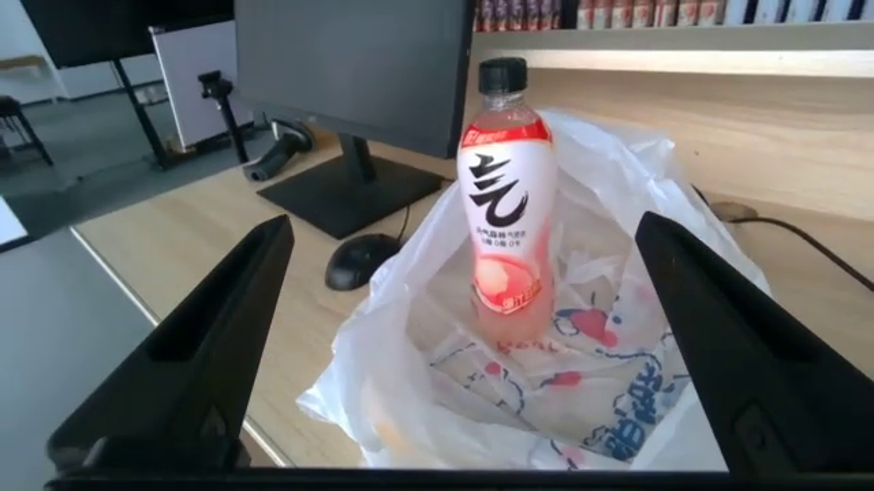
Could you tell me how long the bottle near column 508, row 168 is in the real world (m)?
0.205 m

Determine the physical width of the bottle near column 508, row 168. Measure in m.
0.060 m

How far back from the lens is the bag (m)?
0.304 m

